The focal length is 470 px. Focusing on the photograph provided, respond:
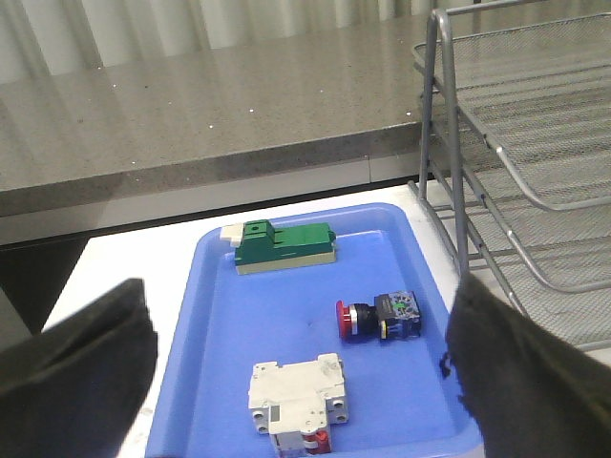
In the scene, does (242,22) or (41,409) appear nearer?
(41,409)

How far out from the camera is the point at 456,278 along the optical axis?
50.5 cm

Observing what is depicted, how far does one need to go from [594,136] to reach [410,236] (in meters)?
0.201

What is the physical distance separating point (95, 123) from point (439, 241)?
0.618m

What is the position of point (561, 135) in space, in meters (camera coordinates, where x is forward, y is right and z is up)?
(0.411, 0.222, 0.063)

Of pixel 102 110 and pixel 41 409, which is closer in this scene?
pixel 41 409

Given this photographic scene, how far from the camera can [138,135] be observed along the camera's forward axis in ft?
2.436

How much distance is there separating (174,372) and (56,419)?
37.1cm

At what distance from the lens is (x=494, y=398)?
0.090 metres

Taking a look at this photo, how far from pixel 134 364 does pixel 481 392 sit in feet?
0.229

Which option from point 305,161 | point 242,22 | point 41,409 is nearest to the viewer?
point 41,409

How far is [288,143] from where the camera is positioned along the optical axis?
63.5 cm

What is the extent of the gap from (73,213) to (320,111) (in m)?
0.389

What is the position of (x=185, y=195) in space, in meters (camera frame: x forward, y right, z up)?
(0.668, -0.172, 0.018)

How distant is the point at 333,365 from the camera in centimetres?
38.6

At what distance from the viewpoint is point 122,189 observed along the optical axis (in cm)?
65.5

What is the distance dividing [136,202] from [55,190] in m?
0.105

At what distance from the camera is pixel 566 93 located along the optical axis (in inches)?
19.07

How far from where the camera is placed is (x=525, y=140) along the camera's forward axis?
0.413 metres

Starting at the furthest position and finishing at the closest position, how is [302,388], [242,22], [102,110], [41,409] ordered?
[242,22], [102,110], [302,388], [41,409]

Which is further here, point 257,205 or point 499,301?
point 257,205

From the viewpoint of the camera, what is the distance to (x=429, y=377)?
0.405 meters

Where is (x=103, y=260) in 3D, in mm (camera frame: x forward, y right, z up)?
(631, -272, -71)
